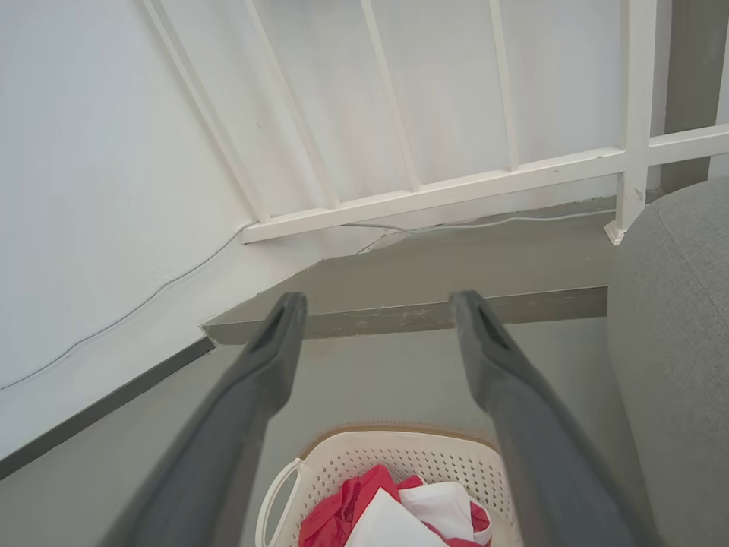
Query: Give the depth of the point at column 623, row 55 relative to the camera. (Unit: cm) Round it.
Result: That's 58 centimetres.
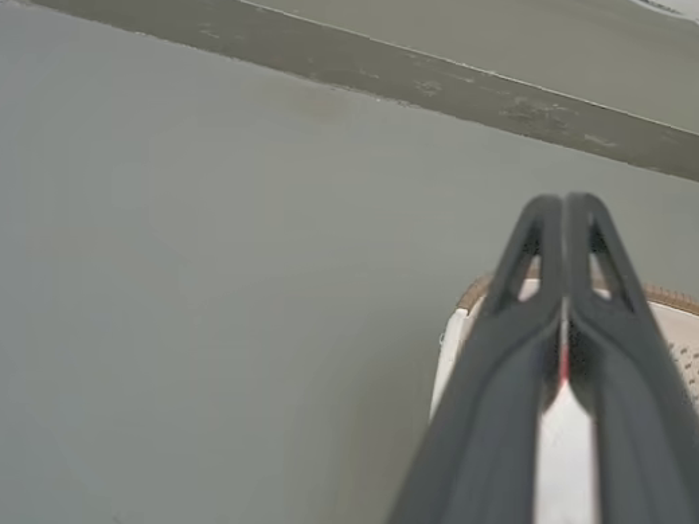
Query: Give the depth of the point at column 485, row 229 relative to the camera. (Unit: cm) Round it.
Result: That's 67 centimetres.
